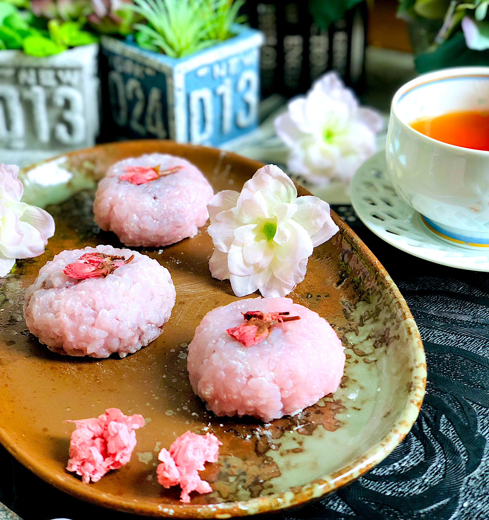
The blue painted planter located at (x=181, y=91) appears at a camera distance of 0.50 meters.
The pickled cherry blossom garnish located at (x=258, y=326) appears at a camera distance of 0.34 meters.
The point at (x=173, y=399) appears at a camera distance of 0.34 meters.
The pink sakura mochi located at (x=264, y=361) appears at a camera distance of 0.33 meters.
The white artificial flower located at (x=266, y=234) appears at a camera distance of 0.38 meters.
The point at (x=282, y=415) appears at a camera distance of 0.33 meters.
From the lens, the point at (x=275, y=289) is about 0.38 meters away.
The estimated depth of the point at (x=389, y=219) from the camera is 0.42 meters.
